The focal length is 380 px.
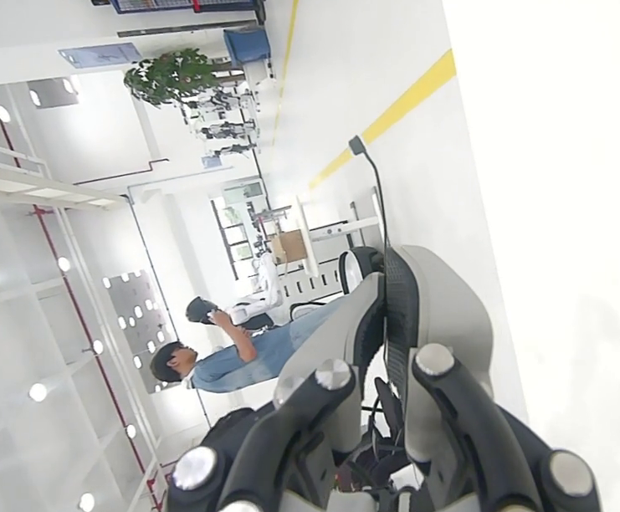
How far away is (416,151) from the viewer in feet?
6.27

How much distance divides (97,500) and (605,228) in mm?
6767

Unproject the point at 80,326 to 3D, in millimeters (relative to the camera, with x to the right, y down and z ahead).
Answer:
(-3405, 1116, 6538)

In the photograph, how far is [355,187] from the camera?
3171 millimetres

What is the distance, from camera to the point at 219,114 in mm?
6231

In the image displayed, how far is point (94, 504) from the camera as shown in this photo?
5.35m

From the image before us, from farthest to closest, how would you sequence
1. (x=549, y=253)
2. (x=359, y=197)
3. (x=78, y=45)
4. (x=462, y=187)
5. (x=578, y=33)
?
(x=78, y=45) > (x=359, y=197) > (x=462, y=187) > (x=549, y=253) > (x=578, y=33)

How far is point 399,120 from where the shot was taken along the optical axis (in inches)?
79.75

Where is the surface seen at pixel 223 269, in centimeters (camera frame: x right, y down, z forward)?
(-136.7, 25.3, 673.7)

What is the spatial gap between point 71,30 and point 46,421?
455.2 cm

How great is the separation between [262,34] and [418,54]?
3809 mm

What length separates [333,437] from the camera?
0.09m

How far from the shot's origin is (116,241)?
273.68 inches

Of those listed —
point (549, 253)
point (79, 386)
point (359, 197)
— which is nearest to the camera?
point (549, 253)

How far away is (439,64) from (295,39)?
104.40 inches

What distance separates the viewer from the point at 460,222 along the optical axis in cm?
165.3

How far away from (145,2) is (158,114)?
2020 mm

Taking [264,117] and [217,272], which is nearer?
[264,117]

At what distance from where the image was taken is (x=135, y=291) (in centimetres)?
692.2

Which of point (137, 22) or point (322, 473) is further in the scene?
point (137, 22)

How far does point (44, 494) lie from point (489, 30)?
244.18 inches

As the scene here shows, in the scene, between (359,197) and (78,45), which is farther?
(78,45)

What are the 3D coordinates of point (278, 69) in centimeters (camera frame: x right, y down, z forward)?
(-33.4, -233.1, 494.6)
